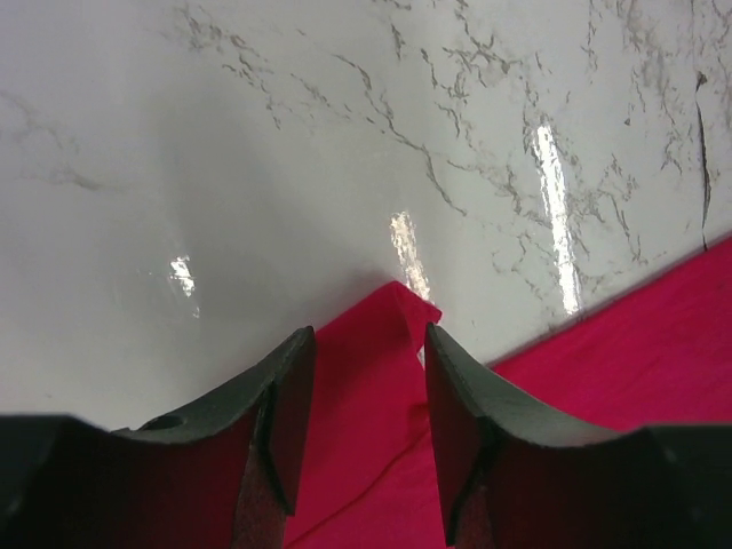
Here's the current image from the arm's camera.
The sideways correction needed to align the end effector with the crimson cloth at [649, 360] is 5.2 inches right.
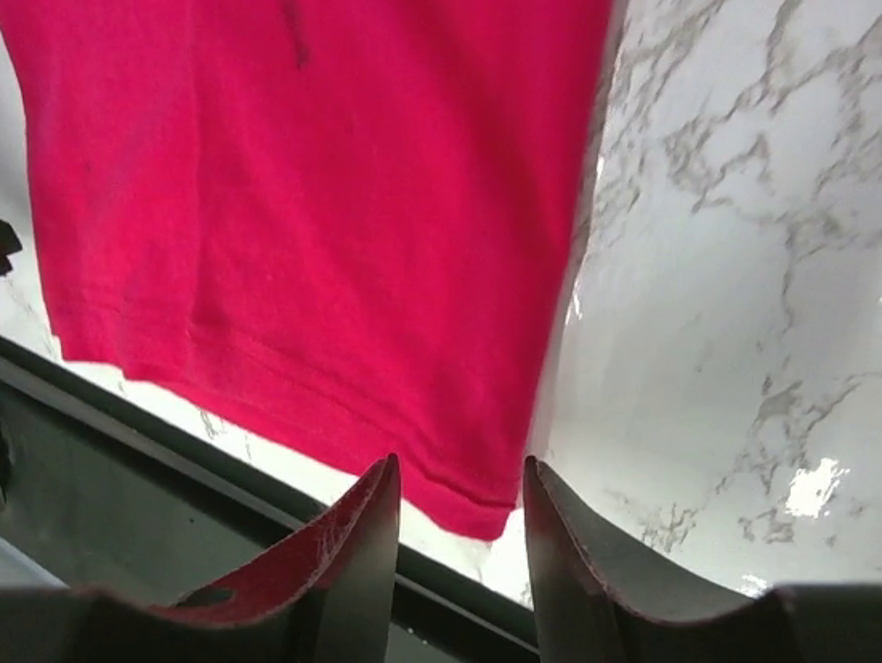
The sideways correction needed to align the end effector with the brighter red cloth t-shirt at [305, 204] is 1.7 inches left.
